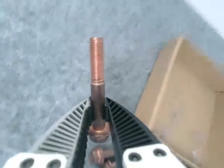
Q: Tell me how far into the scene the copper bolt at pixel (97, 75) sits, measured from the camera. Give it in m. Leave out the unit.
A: 0.107
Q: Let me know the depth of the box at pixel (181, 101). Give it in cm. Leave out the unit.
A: 24.5
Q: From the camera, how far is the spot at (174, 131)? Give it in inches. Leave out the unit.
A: 8.9
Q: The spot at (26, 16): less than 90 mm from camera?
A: Nope
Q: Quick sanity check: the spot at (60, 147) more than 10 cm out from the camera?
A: Nope
